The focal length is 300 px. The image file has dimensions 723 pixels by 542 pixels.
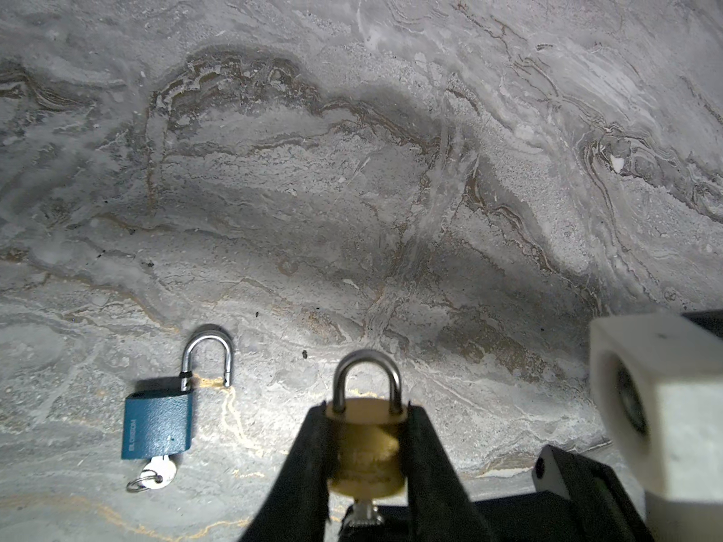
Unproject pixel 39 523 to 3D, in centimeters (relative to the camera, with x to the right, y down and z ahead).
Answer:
(-19.2, 14.1, 19.6)

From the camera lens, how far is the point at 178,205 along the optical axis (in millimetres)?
213

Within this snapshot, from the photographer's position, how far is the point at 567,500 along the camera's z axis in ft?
0.37

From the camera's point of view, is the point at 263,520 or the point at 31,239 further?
the point at 31,239

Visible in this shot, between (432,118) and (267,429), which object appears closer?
(267,429)

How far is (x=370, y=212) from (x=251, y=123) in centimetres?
11.0

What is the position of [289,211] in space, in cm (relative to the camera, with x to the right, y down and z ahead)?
(-5.5, -4.4, 23.3)

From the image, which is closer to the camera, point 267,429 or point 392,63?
point 267,429

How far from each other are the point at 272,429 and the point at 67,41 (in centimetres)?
28.1

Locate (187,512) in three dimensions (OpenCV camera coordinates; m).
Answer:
(-0.117, 0.152, 0.217)

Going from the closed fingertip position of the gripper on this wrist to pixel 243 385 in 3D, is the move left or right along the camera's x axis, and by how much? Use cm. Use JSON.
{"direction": "left", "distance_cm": 8.7}

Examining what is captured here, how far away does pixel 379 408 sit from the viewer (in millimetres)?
91

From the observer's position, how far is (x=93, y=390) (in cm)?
20.2

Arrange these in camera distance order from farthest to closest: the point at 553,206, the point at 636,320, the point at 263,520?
the point at 553,206
the point at 636,320
the point at 263,520

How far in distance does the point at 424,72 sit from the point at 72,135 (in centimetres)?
26.7

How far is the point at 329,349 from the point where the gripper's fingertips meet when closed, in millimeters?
148

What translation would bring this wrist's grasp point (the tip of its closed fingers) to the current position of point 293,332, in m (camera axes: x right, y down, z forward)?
(-0.053, -0.003, 0.137)

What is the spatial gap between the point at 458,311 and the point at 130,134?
0.915 ft

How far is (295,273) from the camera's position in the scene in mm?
234

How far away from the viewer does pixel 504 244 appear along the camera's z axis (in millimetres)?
286

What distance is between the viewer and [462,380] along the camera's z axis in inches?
10.77

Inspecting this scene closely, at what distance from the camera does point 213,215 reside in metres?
0.22

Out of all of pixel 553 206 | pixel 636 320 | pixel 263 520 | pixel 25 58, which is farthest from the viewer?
pixel 553 206

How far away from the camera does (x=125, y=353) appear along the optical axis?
20.6cm

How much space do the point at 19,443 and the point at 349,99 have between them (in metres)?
0.30

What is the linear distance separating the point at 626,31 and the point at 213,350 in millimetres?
534

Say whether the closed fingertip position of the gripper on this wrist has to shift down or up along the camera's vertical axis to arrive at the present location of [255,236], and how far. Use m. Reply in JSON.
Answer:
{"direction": "up", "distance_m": 0.070}
